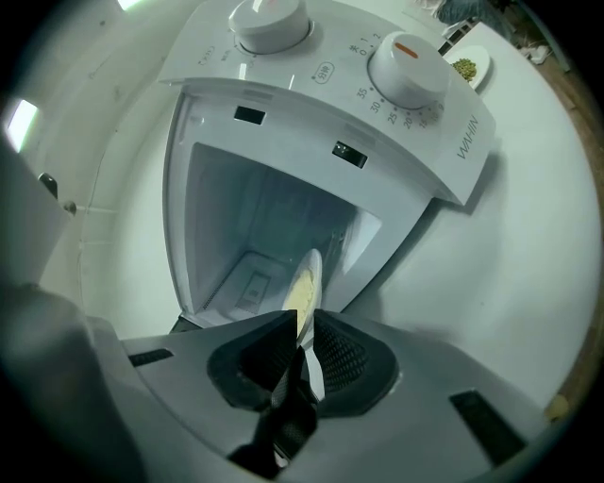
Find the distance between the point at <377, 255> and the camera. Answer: 125 mm or so.
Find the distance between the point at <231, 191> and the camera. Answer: 218 mm or so.
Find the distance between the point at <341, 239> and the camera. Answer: 187 mm or so.
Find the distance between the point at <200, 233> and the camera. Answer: 165 mm or so.
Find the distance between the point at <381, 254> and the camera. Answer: 125 mm or so.
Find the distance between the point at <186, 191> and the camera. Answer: 111 mm or so.
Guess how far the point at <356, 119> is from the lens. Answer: 61 mm from the camera.
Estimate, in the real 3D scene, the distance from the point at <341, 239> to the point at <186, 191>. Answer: I'd say 186 mm.
